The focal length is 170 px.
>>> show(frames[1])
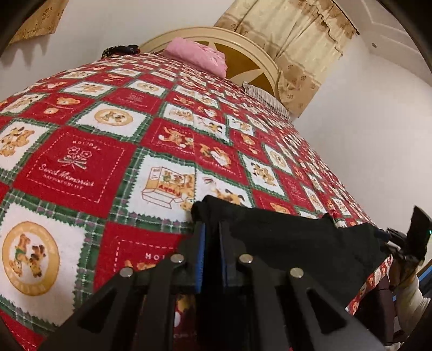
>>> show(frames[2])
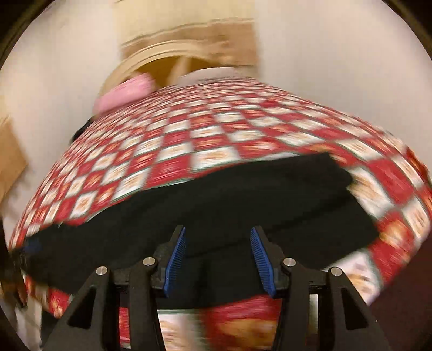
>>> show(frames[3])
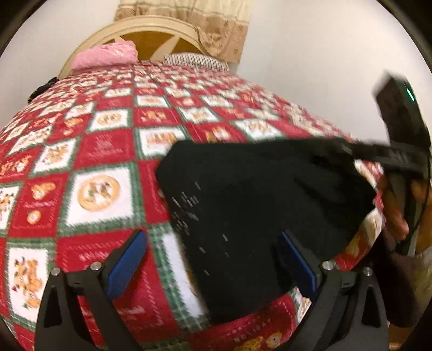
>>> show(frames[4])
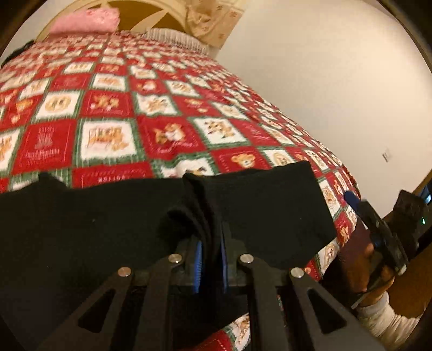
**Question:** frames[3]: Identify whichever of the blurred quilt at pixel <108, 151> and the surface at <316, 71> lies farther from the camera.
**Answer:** the surface at <316, 71>

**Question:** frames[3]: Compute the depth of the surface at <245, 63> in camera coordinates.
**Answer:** 64.6 in

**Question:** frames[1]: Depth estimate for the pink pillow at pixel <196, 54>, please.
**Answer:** 40.4 in

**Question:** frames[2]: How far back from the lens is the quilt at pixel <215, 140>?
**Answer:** 16.2 in

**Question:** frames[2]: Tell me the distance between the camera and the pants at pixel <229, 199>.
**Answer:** 7.9 in

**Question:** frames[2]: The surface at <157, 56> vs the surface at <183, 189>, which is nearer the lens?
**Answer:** the surface at <183, 189>

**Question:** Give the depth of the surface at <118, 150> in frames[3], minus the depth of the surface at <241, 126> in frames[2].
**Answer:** -10.8 in

